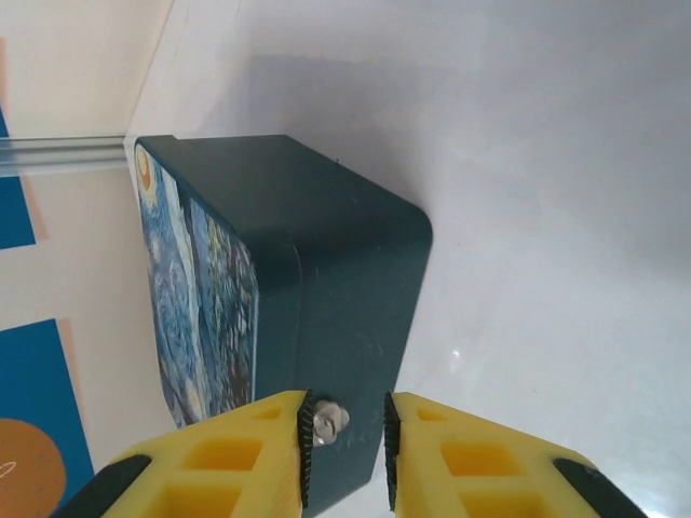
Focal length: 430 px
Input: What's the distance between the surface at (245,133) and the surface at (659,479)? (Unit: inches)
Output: Somewhere around 10.2 inches.
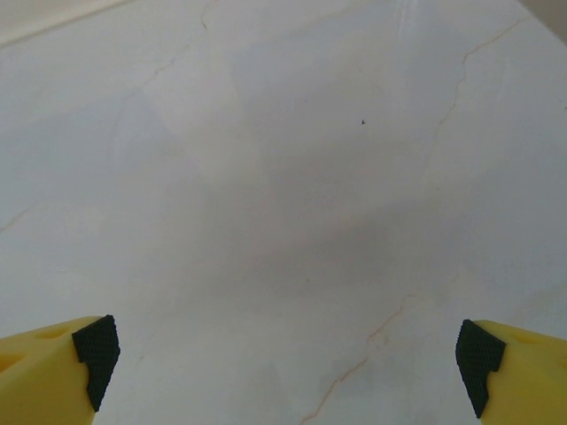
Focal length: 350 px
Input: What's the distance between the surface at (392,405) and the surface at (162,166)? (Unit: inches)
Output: Somewhere around 8.4 inches.
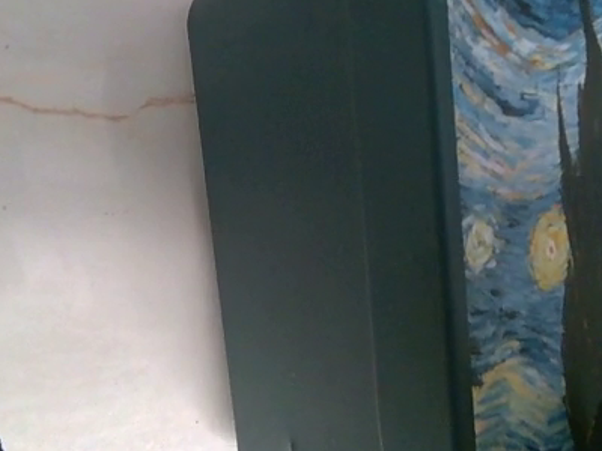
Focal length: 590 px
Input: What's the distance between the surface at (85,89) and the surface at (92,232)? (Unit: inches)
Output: Somewhere around 1.3 inches.
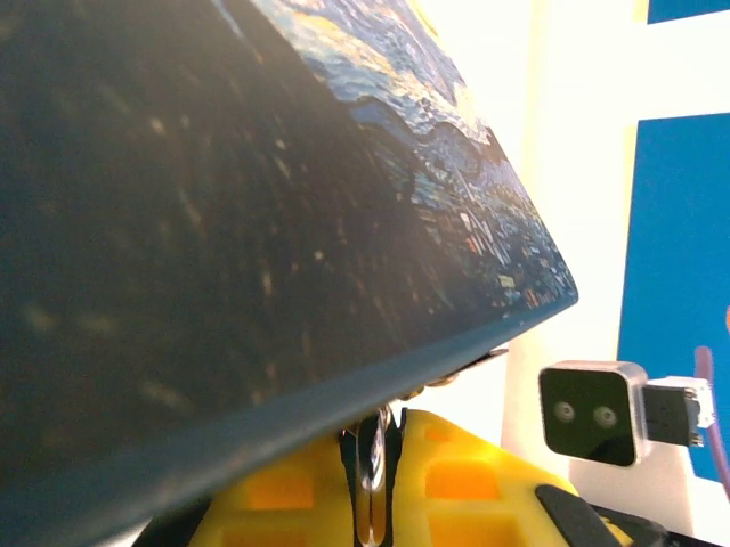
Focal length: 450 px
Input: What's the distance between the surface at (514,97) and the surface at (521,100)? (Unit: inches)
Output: Somewhere around 1.5 inches.
